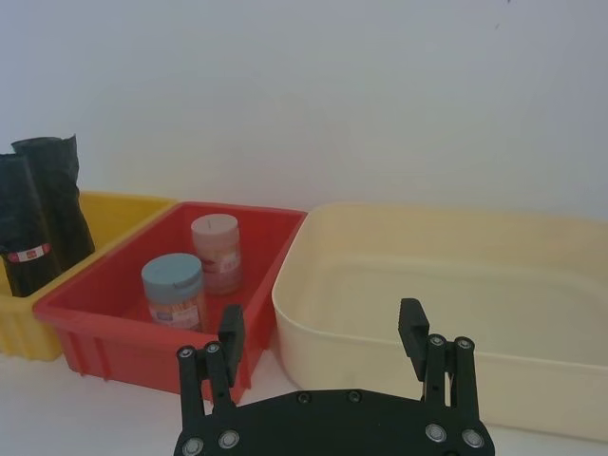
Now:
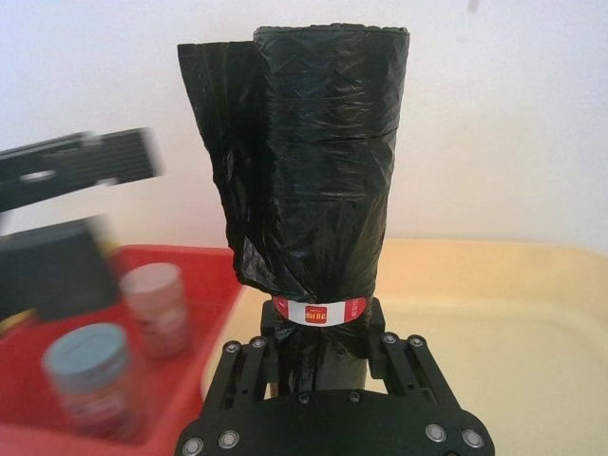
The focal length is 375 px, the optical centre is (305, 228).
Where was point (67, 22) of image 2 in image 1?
out of view
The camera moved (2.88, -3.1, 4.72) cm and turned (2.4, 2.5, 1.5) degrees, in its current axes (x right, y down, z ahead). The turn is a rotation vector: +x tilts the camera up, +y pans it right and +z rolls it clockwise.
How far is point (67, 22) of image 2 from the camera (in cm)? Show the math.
In image 1: out of view, so can't triangulate
Depth by eye ≈ 42.8 cm
